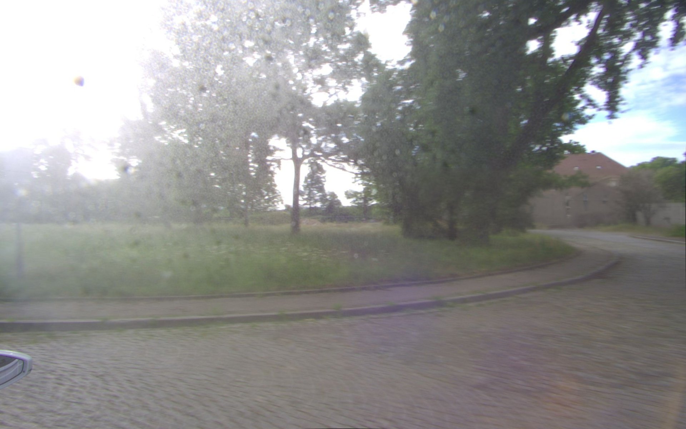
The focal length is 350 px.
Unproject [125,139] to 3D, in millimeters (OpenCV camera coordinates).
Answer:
(-16690, -6012, 26895)

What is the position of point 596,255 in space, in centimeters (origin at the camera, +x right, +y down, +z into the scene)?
(1043, 134, 1443)

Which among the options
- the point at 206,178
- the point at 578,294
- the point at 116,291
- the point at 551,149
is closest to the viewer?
the point at 116,291

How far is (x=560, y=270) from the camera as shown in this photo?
33.8 feet

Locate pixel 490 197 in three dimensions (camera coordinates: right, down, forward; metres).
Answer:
(5.99, -0.92, 14.35)

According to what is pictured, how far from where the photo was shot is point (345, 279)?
7.74 m

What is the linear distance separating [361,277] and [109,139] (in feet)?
238

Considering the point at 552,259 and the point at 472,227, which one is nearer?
the point at 552,259

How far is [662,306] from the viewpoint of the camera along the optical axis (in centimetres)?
621

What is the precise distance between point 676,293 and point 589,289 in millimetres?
1515

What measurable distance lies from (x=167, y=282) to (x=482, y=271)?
773 cm

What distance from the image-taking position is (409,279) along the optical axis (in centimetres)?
823

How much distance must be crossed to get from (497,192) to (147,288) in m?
12.9

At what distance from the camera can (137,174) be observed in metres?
28.4

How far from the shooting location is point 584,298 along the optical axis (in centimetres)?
718

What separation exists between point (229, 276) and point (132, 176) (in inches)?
1012

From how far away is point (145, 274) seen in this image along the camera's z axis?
24.7 feet

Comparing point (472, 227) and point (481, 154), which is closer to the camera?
point (481, 154)

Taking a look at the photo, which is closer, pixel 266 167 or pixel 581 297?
pixel 581 297

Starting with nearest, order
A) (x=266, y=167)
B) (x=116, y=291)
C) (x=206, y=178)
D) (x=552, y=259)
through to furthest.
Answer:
1. (x=116, y=291)
2. (x=552, y=259)
3. (x=266, y=167)
4. (x=206, y=178)

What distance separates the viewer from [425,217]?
70.4 feet

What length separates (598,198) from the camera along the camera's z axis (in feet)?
261

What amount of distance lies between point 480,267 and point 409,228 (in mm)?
12421
